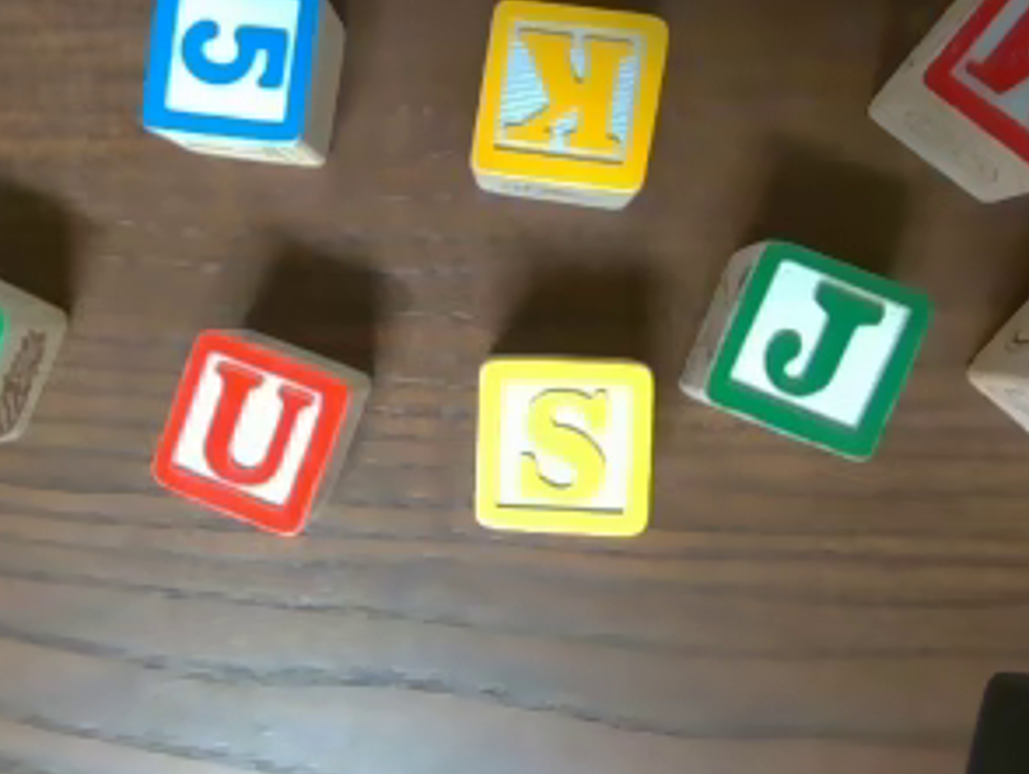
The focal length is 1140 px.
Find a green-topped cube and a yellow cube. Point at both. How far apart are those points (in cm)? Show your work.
Green-topped cube: pixel (799, 365), depth ≈ 19.1 cm
Yellow cube: pixel (565, 411), depth ≈ 19.8 cm
Gap across the image ≈ 3.9 cm
Depth gap = 19.8 − 19.1 = 0.7 cm
Total distance = √(gap across the image² + depth gap²) = √(3.9² + 0.7²) = 4.0 cm
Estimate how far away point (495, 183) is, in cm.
21.0
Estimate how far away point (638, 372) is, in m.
0.20
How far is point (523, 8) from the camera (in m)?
0.20
